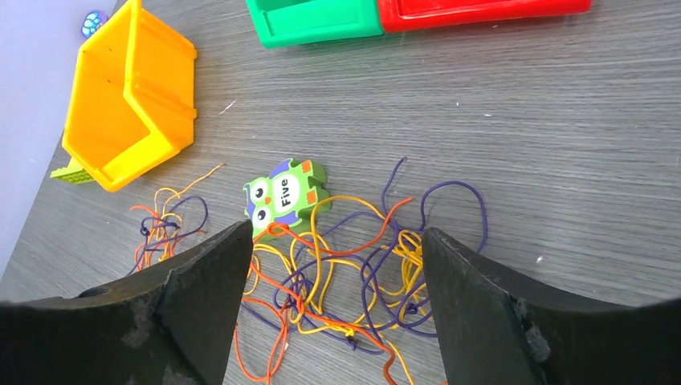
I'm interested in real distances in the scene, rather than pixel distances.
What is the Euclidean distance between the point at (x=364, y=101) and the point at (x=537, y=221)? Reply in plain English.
The segment joining the point at (x=364, y=101) and the point at (x=537, y=221) has a length of 148 mm.

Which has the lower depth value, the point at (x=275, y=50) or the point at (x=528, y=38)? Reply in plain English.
Measured from the camera, the closer of the point at (x=275, y=50) and the point at (x=528, y=38) is the point at (x=528, y=38).

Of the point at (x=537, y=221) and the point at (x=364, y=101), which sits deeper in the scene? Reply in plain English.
Between the point at (x=364, y=101) and the point at (x=537, y=221), the one that lies farther from the camera is the point at (x=364, y=101).

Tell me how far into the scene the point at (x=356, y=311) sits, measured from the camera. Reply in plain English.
The z-distance from the camera to the point at (x=356, y=311) is 225 mm.

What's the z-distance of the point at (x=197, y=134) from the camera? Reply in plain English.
The depth of the point at (x=197, y=134) is 375 mm.

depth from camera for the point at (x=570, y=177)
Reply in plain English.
The camera is separated from the point at (x=570, y=177) by 183 mm.

